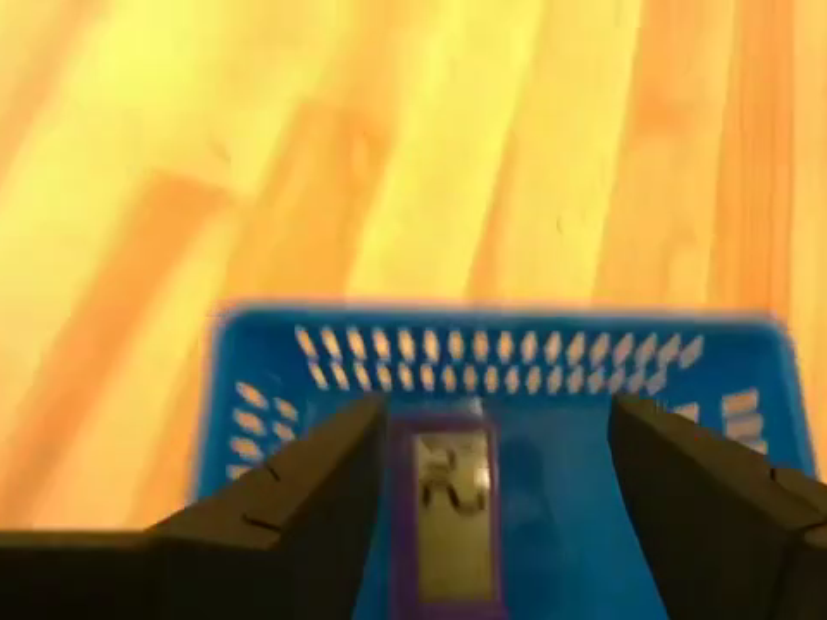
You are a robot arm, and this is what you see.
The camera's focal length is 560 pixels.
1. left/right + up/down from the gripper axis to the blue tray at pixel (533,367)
1.6 centimeters right, then 2.1 centimeters down
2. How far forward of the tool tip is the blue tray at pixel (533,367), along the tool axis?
about 6.4 centimeters
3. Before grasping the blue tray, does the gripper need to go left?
no
